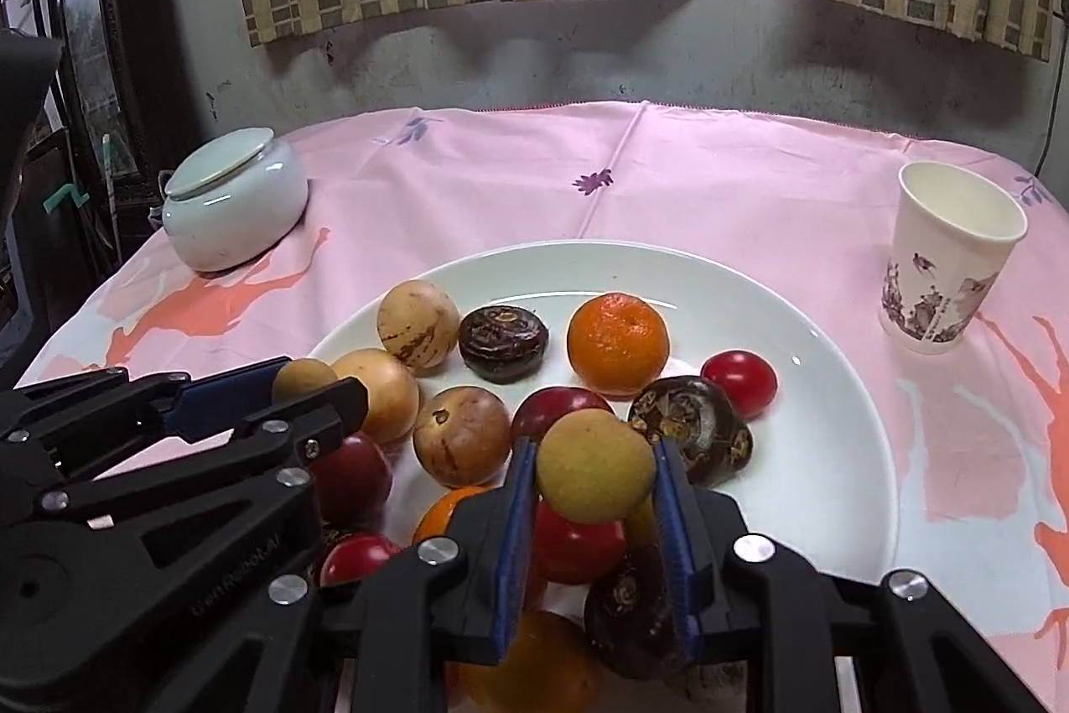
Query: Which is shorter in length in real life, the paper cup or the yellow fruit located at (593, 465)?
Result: yellow fruit
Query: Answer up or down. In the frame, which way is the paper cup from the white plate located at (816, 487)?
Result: up
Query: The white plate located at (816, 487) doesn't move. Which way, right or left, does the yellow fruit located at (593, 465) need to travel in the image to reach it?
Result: right
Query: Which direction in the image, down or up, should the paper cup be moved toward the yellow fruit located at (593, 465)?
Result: down
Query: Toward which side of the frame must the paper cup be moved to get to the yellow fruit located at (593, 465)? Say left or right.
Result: left
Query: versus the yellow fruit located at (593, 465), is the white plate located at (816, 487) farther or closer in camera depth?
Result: farther
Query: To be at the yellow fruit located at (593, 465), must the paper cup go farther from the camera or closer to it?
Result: closer
